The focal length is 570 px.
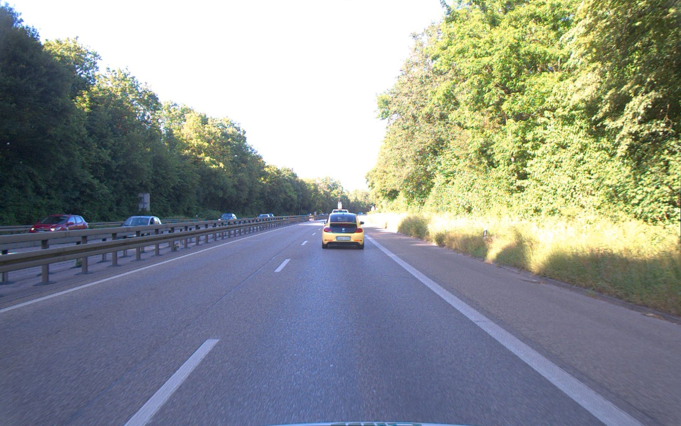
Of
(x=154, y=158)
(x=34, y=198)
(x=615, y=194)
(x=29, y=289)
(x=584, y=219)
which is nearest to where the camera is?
(x=29, y=289)

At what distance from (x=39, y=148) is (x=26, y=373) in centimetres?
4386

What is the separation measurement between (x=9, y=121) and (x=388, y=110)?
109ft

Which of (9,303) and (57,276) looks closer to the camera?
(9,303)

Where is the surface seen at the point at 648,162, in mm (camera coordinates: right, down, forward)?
(8460, -1269, 16044)

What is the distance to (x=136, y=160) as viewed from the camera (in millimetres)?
59581

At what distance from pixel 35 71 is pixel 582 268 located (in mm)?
34143

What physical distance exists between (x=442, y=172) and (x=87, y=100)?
41149mm

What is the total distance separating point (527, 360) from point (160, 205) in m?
72.1

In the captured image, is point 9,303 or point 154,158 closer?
point 9,303

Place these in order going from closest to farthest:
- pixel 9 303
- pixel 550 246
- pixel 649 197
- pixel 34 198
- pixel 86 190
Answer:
pixel 9 303 → pixel 550 246 → pixel 649 197 → pixel 34 198 → pixel 86 190

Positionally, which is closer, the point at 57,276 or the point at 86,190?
the point at 57,276

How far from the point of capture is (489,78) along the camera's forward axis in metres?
26.3

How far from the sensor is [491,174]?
103 feet

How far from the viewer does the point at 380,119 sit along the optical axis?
216 ft

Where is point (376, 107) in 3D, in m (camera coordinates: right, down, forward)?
(3.20, -10.17, 59.89)

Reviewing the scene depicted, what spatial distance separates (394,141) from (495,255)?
37495 millimetres

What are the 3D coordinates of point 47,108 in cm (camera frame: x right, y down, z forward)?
(-1903, -611, 3645)

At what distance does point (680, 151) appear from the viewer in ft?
48.9

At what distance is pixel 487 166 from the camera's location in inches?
1243

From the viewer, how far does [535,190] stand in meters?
24.4

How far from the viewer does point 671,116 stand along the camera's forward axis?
1743cm

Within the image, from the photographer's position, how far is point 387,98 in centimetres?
5870
